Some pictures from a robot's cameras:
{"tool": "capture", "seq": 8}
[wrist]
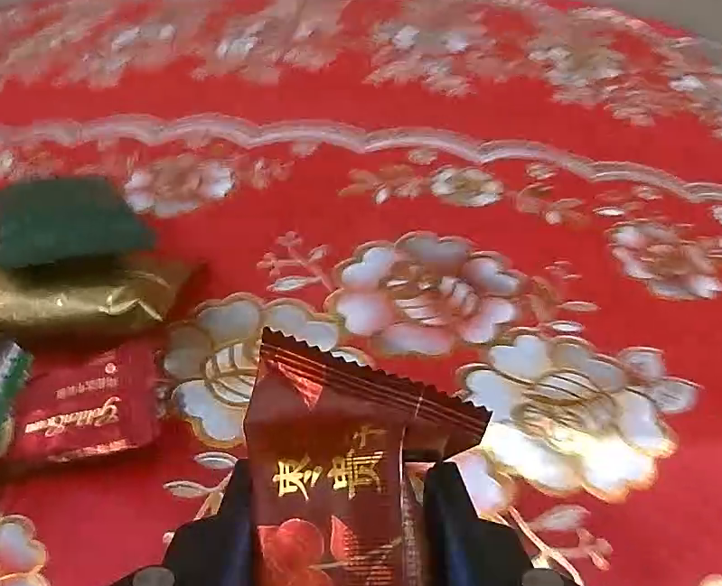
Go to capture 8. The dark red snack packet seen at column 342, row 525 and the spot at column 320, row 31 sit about 332 mm from each other.
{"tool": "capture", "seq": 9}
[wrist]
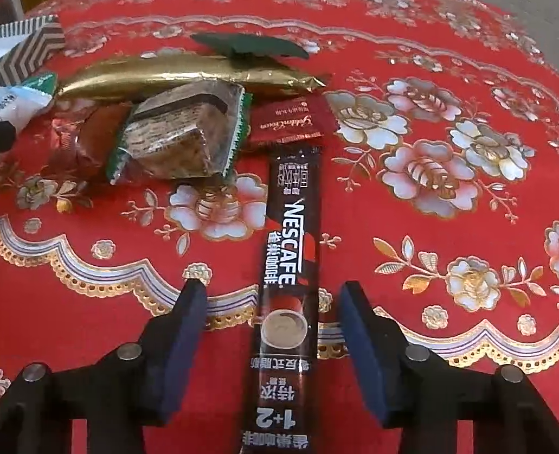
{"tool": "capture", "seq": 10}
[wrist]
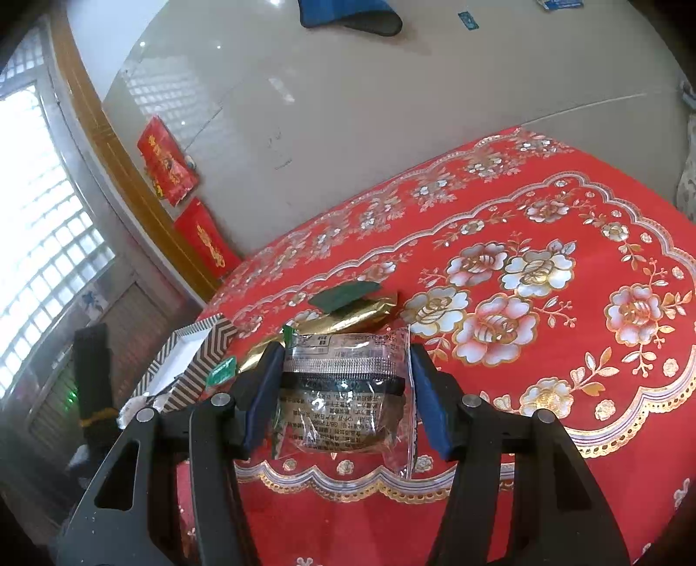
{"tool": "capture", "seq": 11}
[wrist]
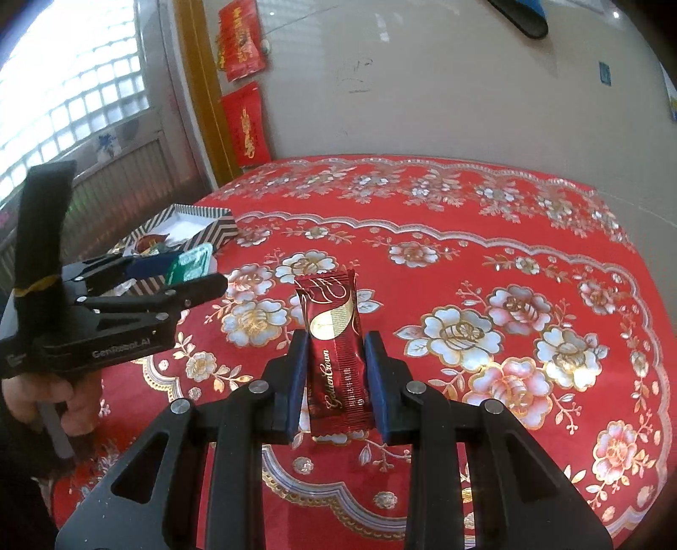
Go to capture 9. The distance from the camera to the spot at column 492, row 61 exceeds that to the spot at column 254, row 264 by 122 mm.
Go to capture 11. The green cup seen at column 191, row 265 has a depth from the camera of 181 mm.
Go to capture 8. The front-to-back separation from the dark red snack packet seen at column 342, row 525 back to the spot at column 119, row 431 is 33 mm.
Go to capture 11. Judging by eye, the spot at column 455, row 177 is 381 mm from the camera.
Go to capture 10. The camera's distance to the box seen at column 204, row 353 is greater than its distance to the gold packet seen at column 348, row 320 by 103 mm.
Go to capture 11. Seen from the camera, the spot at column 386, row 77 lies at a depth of 423 mm.
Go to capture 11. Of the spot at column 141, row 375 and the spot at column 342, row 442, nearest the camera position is the spot at column 342, row 442.
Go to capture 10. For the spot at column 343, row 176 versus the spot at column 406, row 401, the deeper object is the spot at column 343, row 176.
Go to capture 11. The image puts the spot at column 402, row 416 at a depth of 67 mm.
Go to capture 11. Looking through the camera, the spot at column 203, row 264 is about 176 mm away.
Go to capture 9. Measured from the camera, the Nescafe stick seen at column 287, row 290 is 119 mm away.
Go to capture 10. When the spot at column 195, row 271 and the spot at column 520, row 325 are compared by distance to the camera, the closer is the spot at column 520, row 325.
